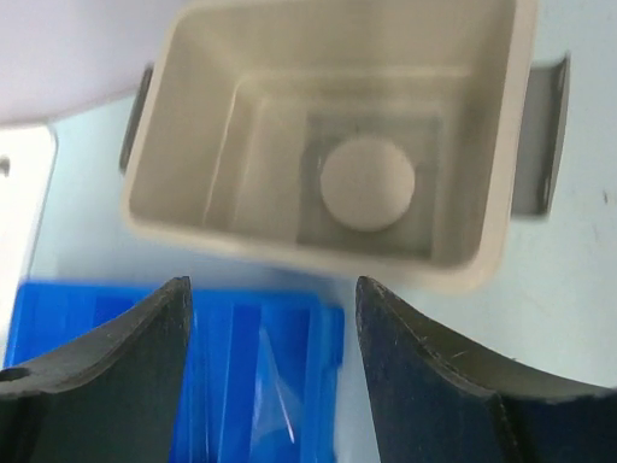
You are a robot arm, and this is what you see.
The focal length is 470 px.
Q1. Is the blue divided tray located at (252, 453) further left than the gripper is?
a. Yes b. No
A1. a.

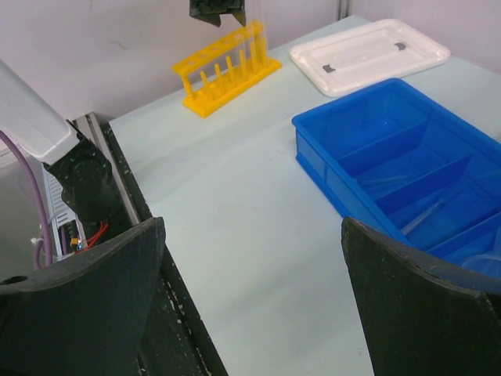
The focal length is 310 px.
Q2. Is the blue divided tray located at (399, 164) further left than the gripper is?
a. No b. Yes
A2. a.

